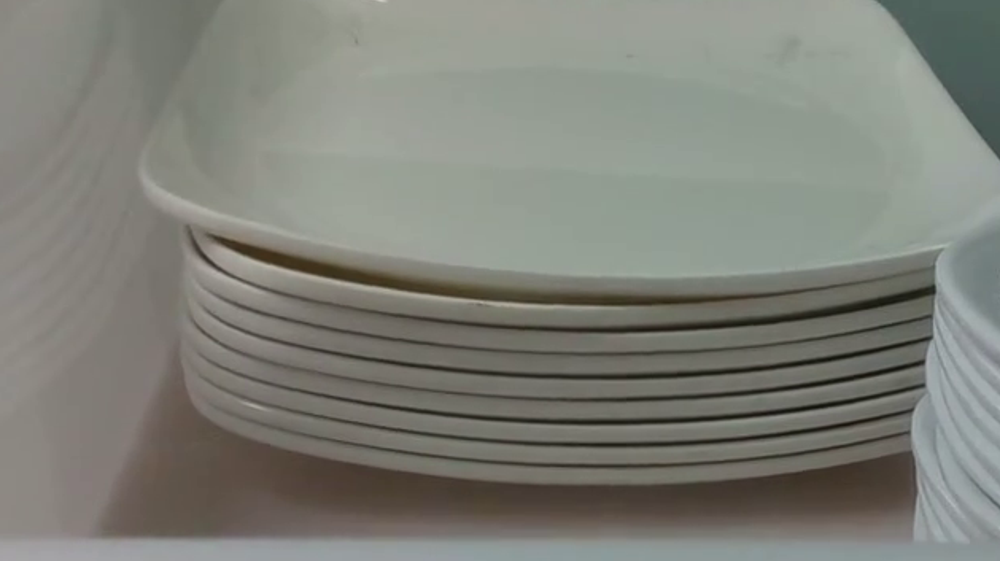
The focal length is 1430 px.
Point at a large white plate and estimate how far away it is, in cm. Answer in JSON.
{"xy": [437, 132], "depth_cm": 47.3}
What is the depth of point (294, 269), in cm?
34.3
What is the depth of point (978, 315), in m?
0.296
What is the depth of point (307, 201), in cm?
41.6
